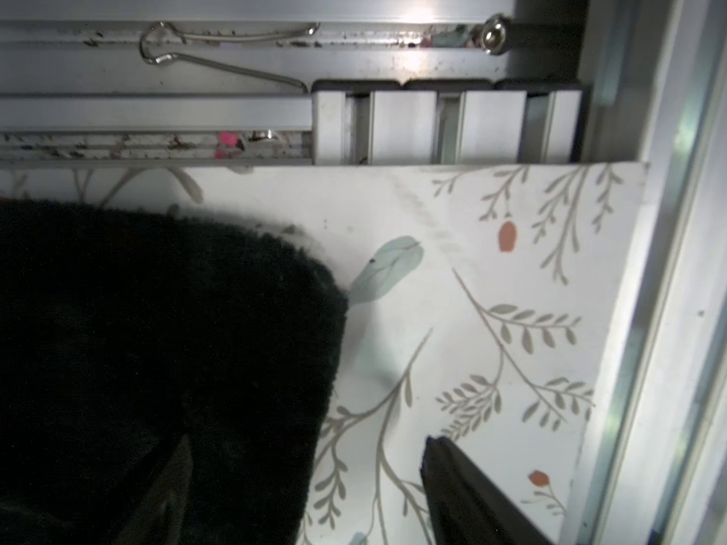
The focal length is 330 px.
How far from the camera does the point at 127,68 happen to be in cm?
11.9

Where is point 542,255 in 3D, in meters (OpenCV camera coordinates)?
(0.055, -0.005, 0.116)

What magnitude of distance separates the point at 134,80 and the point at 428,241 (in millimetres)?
129

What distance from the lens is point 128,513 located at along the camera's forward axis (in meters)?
0.06

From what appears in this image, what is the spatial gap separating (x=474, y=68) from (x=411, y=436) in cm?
13.9

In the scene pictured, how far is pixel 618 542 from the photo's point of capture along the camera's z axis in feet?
0.51

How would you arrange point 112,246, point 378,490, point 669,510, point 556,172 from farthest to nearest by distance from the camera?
point 669,510 > point 378,490 > point 556,172 > point 112,246

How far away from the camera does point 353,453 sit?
0.12 metres

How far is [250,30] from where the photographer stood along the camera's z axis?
12.5cm

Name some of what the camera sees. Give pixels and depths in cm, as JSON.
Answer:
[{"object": "black cloth", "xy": [82, 359], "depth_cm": 8.7}, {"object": "aluminium frame rail", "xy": [208, 108], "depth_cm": 10.4}]

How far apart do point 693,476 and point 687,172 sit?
111 mm

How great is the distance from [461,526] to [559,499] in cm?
9.1

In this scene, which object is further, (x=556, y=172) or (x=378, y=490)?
(x=378, y=490)

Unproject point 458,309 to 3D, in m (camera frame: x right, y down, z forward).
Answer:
(0.030, 0.011, 0.116)

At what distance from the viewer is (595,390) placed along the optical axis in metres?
0.13

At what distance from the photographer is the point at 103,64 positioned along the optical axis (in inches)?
4.61

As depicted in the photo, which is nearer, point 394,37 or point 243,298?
point 243,298

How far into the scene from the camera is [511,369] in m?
0.12
